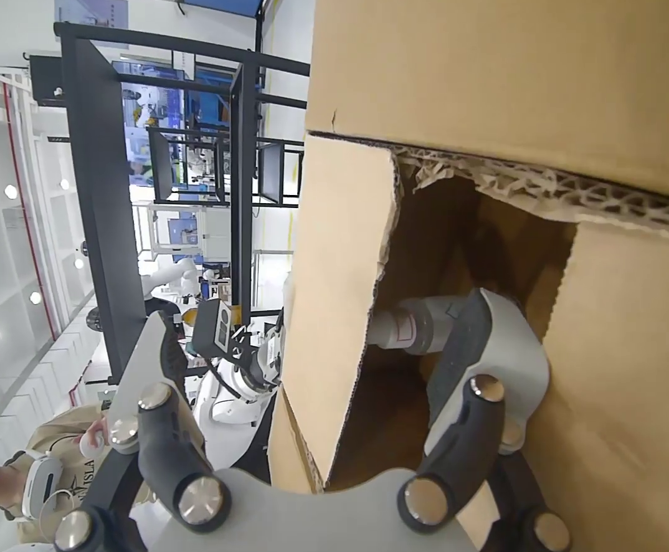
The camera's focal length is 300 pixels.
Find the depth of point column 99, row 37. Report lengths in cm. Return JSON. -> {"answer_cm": 52.0}
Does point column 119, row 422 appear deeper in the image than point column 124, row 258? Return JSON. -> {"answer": false}
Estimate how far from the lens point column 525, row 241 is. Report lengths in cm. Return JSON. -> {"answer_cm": 22.4}
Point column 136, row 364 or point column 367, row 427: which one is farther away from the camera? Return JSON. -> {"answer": "point column 367, row 427"}
